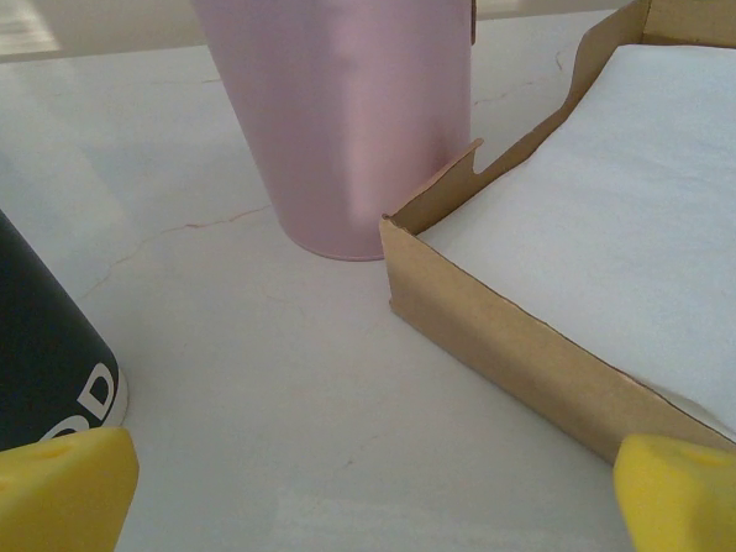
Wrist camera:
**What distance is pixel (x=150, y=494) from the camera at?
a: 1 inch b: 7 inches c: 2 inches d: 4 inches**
b

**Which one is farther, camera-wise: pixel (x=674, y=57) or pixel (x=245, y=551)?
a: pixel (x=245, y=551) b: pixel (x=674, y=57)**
b

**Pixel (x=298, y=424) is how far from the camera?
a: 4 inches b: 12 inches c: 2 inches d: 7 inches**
d

